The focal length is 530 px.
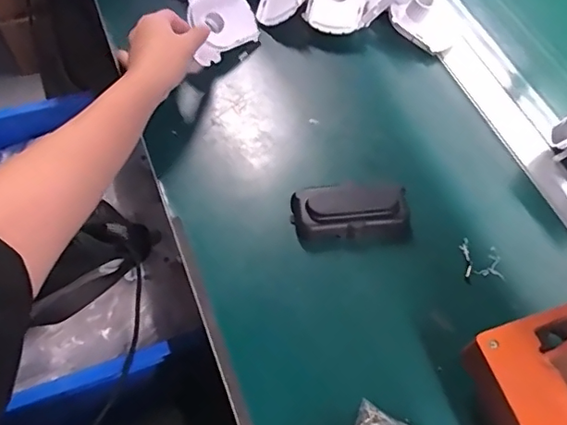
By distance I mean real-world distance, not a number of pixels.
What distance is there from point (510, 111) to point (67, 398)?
57.6 centimetres

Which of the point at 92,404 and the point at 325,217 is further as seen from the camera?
the point at 92,404

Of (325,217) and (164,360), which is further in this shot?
(164,360)

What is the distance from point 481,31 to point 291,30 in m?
0.218

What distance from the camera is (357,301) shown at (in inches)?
18.24

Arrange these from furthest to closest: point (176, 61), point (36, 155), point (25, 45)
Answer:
point (25, 45) → point (176, 61) → point (36, 155)

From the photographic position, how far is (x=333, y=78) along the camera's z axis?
588 millimetres

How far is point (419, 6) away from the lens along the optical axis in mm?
586

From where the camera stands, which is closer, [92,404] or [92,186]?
[92,186]

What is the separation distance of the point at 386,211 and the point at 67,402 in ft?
1.274

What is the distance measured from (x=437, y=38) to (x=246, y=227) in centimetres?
31.5

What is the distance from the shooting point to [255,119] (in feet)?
1.828

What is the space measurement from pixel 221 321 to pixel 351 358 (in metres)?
0.114

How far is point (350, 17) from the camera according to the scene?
0.595 m

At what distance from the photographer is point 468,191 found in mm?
511

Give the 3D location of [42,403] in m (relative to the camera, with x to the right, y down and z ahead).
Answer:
(-0.249, 0.197, 0.553)

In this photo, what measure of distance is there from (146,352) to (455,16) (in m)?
0.518

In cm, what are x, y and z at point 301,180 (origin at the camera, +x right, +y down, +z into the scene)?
(1.8, -3.1, 51.2)

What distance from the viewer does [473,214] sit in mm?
499

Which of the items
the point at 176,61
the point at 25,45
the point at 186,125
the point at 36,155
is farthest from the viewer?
the point at 25,45

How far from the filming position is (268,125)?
21.80 inches

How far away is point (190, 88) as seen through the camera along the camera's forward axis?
56.5cm

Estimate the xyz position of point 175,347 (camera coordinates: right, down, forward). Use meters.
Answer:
(-0.124, 0.156, 0.609)
